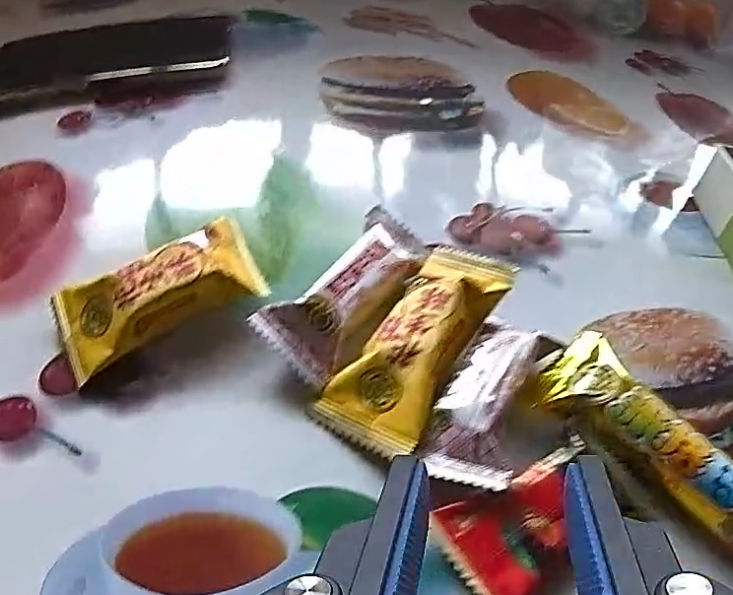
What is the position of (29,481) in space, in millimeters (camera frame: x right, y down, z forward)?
(-112, 56, 168)

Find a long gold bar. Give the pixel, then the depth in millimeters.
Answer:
(658, 440), 174 millimeters

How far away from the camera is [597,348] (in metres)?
0.201

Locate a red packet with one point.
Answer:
(505, 539)

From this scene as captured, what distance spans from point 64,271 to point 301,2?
0.272m

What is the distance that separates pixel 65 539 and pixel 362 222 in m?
0.169

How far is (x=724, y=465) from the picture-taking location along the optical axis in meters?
0.166

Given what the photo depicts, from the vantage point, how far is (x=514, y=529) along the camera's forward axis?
0.165 m

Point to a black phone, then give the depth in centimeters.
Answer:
[101, 61], 31.0 centimeters

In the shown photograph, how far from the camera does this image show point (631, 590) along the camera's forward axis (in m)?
0.071

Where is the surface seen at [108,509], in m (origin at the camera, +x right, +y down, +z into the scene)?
(-0.082, 0.062, 0.166)

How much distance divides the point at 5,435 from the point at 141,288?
7.1 cm

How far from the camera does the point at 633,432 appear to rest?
0.584 feet

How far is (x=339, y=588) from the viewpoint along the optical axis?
3.17 inches

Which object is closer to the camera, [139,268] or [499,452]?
[499,452]

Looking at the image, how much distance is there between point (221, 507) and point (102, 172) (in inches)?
6.64

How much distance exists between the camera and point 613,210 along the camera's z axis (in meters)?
0.282

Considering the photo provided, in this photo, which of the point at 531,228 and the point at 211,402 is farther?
the point at 531,228

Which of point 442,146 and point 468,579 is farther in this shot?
point 442,146

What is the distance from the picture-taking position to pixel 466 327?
0.203 metres
